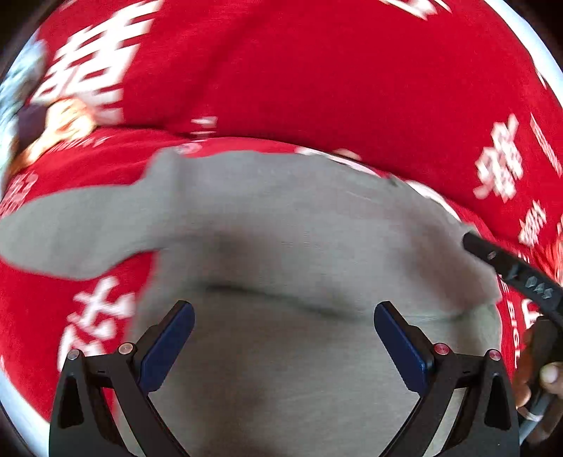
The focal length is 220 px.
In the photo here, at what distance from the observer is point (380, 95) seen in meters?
0.24

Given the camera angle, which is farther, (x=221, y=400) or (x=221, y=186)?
(x=221, y=186)

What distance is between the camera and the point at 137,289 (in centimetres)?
15.3

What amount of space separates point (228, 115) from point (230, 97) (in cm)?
3.3

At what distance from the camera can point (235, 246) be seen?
174 mm

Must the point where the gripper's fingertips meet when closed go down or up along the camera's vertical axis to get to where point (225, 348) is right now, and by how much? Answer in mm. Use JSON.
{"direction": "down", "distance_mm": 41}

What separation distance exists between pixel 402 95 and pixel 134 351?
39.6 centimetres

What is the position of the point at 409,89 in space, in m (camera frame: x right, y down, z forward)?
(0.191, -0.229, 0.228)

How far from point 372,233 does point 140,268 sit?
0.23 meters

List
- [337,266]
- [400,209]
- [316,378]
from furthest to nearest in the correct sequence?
1. [400,209]
2. [337,266]
3. [316,378]

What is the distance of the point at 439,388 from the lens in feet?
0.14

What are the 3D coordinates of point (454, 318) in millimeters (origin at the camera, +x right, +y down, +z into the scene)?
(191, 88, 174)

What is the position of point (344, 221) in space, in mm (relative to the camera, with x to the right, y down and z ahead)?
(62, -19, 216)

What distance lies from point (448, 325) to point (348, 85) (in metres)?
0.33

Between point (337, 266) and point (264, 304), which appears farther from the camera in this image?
point (337, 266)

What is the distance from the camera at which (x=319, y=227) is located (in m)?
0.20

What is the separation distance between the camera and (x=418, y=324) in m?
0.17

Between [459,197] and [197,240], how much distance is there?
0.51 m

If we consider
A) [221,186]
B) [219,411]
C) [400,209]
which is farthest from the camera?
[400,209]

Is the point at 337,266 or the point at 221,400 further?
the point at 337,266

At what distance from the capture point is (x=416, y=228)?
240 mm

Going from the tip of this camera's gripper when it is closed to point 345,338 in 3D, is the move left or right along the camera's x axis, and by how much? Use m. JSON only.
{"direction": "right", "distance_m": 0.048}

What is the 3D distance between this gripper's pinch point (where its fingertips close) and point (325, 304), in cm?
4.9

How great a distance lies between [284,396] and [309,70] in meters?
0.37

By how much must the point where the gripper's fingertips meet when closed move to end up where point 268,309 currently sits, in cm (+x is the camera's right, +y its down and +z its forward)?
(-1.1, 1.7, 2.5)

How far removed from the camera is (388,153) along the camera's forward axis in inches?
12.66

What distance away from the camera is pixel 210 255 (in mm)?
167
